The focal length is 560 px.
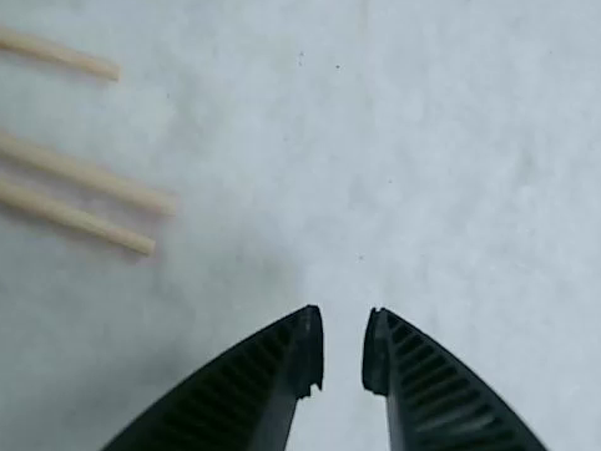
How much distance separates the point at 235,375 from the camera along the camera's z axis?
0.336 ft

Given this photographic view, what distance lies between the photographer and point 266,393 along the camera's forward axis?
0.323 feet

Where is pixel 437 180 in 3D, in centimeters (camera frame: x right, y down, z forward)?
(4.0, -1.4, 16.4)

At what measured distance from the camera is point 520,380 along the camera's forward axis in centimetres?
15.7

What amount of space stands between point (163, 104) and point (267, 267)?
0.049 metres

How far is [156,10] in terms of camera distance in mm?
152

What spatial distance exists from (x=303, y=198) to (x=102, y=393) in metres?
0.067

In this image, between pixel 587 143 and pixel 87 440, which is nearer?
pixel 87 440

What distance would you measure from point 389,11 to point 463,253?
3.03 inches

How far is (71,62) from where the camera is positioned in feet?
0.471

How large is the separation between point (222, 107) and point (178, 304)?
5.2 cm

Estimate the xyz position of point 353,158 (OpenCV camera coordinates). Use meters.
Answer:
(0.015, -0.019, 0.158)

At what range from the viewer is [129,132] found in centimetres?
14.4

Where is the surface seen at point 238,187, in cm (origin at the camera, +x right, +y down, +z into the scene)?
(-1.6, -1.0, 14.8)

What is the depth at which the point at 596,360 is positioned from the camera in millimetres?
165

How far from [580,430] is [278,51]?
14.0 centimetres

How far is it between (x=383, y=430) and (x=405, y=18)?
0.397ft

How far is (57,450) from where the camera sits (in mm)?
126

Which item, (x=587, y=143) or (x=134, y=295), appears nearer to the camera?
(x=134, y=295)

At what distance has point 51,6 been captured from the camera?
0.478 ft
